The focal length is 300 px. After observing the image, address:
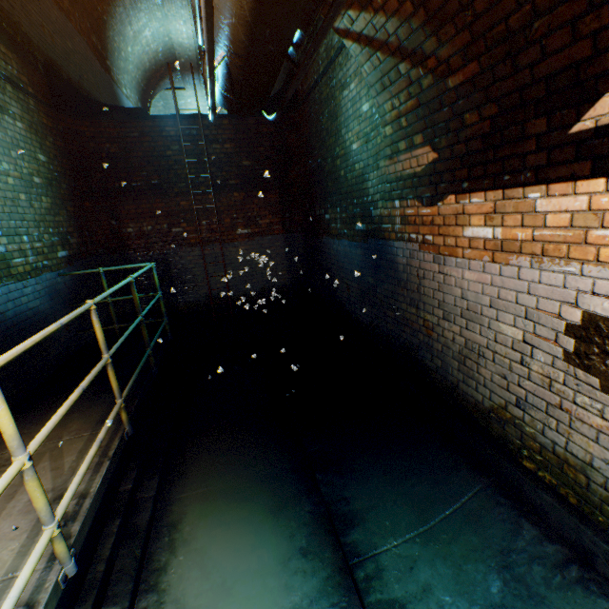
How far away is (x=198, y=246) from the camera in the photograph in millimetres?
7156

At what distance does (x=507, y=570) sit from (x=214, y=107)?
3772mm

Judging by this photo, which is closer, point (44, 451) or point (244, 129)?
point (44, 451)

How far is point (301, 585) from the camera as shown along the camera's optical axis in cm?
239

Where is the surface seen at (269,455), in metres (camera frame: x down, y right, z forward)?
(1.84, -0.42, 3.72)

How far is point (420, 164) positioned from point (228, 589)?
400 centimetres

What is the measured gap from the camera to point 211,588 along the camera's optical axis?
2.42m

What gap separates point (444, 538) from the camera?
7.92 ft

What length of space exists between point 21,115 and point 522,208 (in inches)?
255

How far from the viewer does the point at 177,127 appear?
646cm

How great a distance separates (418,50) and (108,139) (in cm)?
638

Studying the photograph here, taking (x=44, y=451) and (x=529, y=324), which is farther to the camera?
(x=44, y=451)

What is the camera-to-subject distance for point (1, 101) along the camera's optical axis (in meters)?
4.08

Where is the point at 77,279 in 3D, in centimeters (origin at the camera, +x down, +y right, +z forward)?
(-44, -398, 534)

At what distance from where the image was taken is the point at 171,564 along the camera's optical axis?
8.59 feet

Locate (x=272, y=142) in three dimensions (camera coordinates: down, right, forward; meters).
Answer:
(-3.72, -0.73, 6.97)

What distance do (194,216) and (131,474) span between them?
5.38m

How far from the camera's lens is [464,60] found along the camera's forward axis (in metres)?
2.03

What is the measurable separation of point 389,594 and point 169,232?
705 cm

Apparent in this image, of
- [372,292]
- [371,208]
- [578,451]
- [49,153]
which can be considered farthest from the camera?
[49,153]

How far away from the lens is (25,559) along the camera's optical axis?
1.78 metres

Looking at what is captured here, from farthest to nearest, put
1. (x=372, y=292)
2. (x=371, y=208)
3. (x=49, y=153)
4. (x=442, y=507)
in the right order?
(x=49, y=153)
(x=372, y=292)
(x=371, y=208)
(x=442, y=507)

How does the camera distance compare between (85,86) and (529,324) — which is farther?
(85,86)
